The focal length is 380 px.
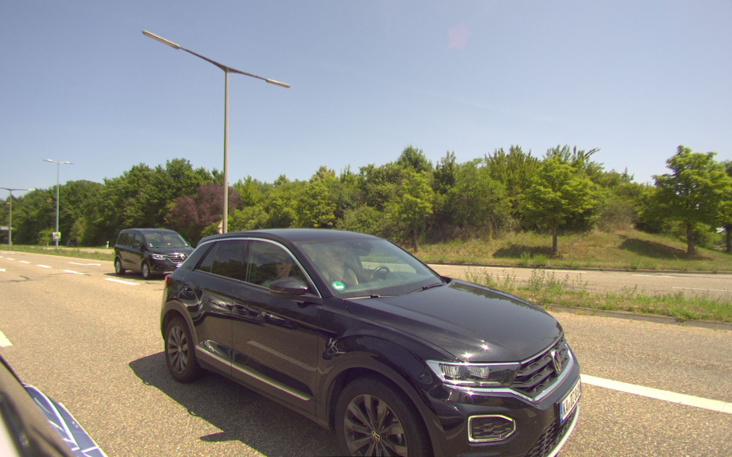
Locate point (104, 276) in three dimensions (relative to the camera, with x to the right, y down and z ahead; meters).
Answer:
(-10.00, 1.89, 14.87)

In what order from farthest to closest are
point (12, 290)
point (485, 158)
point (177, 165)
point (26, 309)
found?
point (177, 165) > point (485, 158) > point (12, 290) > point (26, 309)

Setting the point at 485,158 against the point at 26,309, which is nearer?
the point at 26,309

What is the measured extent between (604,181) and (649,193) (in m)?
4.38

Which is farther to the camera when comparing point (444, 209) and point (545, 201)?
point (444, 209)

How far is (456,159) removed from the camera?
3108cm

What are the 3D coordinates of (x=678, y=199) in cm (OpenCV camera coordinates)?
(2071, -177, 2476)

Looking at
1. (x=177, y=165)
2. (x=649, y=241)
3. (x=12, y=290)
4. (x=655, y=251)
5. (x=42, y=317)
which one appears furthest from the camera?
(x=177, y=165)

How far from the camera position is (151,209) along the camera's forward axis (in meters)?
55.3

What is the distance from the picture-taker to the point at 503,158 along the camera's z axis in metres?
33.4

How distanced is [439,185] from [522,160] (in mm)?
7499

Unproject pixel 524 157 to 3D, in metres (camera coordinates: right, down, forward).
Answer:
(13.76, -5.64, 31.82)

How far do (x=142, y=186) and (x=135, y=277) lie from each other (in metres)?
54.1

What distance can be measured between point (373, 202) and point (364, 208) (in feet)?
6.38

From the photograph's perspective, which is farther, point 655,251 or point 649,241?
point 649,241

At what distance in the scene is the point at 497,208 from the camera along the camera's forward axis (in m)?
28.4

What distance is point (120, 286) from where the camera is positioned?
1172cm

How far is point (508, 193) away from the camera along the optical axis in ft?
100

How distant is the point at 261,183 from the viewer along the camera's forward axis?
59.1 meters

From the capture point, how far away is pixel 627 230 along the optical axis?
30.0 m

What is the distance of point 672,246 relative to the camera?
27166mm

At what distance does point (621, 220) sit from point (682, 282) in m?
22.1

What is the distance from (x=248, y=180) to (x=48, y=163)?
19.9 meters
